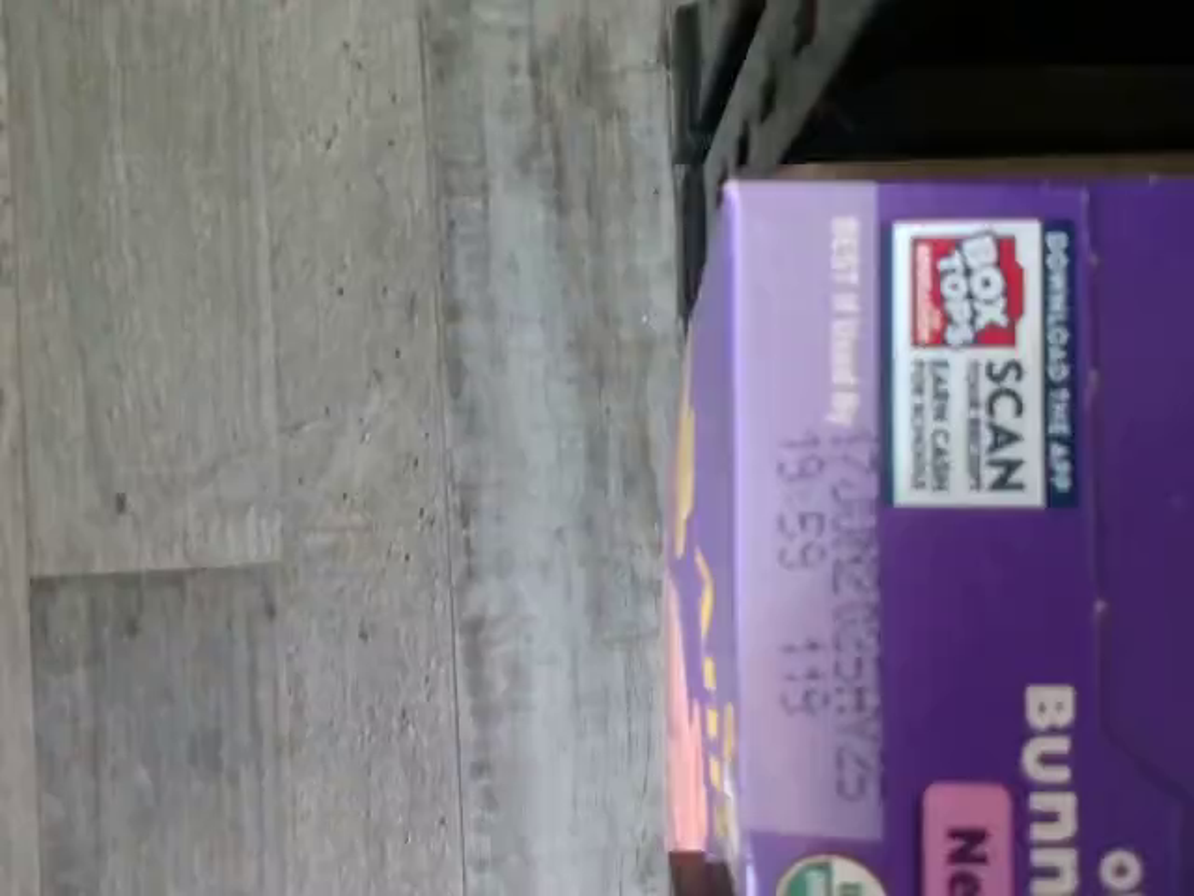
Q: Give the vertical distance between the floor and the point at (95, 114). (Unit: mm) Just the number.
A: 0
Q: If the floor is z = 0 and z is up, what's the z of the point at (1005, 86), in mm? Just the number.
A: 133
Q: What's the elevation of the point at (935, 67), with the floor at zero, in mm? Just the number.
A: 136
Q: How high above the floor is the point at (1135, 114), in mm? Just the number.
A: 129
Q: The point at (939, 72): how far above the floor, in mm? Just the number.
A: 135
